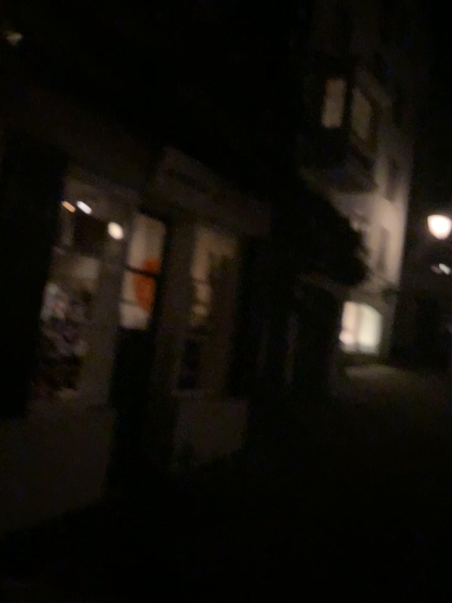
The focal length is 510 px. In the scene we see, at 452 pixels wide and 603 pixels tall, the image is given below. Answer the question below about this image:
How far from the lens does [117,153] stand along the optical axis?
373 centimetres

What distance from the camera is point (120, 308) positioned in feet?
14.0

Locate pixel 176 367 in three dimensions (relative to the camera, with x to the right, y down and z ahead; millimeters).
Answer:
(-453, 676, 4758)

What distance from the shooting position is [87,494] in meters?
3.77

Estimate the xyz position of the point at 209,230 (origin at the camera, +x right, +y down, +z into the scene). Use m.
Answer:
(-0.15, -0.60, 4.78)

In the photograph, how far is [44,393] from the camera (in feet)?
11.4

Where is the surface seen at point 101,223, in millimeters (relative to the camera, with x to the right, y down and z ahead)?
(-934, -536, 3844)

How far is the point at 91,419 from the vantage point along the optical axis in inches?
151

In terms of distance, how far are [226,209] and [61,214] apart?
5.87 feet

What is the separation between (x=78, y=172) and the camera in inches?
139

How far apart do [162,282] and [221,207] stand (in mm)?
885

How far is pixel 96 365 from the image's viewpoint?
4.02m

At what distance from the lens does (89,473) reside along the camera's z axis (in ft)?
12.4

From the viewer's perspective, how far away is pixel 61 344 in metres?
3.79
